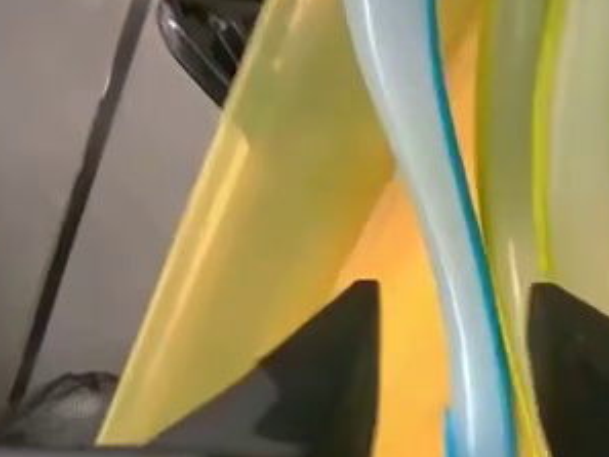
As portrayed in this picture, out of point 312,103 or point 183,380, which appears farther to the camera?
point 183,380

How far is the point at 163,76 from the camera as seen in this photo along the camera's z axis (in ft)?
5.417

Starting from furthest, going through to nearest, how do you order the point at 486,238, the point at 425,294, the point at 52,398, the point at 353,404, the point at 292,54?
1. the point at 52,398
2. the point at 425,294
3. the point at 292,54
4. the point at 486,238
5. the point at 353,404

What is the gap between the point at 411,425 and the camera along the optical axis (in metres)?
0.207

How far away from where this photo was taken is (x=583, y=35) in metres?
0.103

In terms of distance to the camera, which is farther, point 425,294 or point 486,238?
point 425,294

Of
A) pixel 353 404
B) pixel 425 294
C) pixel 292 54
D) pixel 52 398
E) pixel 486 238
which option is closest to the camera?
pixel 353 404

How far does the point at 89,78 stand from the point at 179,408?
5.939 feet

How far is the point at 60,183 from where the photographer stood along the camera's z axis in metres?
2.040

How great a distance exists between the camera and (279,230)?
0.180m

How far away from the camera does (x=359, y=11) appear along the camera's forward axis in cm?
11.6

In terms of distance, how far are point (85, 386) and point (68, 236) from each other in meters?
0.435

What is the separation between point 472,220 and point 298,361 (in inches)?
2.31

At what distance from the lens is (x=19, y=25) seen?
210.8cm

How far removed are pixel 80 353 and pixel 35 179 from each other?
1.784 ft

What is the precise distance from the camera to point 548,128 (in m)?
0.108

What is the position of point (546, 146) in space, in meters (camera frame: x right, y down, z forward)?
(0.041, -0.014, 0.108)

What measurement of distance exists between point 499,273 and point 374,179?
0.256 ft

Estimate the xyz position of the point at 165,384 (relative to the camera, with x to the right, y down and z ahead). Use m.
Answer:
(-0.039, 0.044, 0.199)

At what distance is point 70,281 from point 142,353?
1953mm

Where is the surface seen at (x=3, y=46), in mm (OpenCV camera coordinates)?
(-923, -570, 2191)

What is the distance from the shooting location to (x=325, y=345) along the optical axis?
80mm

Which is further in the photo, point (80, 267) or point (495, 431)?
point (80, 267)
